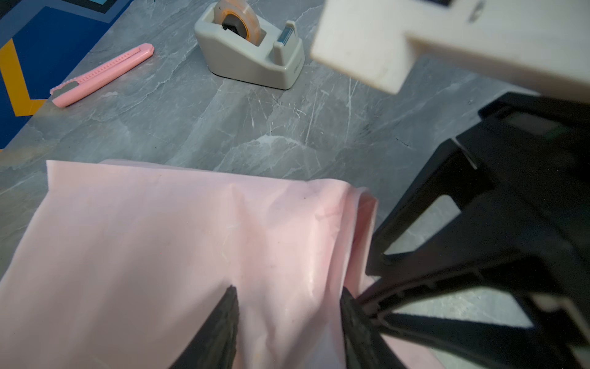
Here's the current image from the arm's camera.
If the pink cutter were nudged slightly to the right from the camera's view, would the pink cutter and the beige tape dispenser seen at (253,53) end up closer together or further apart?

closer together

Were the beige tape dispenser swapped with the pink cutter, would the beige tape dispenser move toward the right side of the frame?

no

